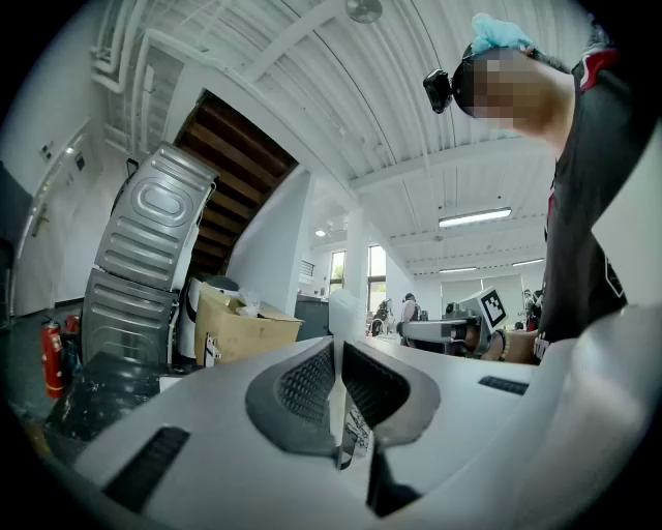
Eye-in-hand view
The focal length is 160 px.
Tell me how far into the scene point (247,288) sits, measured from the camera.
172.9cm.
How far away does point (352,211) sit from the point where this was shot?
232.6cm.
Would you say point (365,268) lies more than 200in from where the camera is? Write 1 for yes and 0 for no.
0
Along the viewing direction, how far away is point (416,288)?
581.7cm.
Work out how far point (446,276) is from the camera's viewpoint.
521.7cm.
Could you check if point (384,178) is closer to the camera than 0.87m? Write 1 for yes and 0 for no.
0
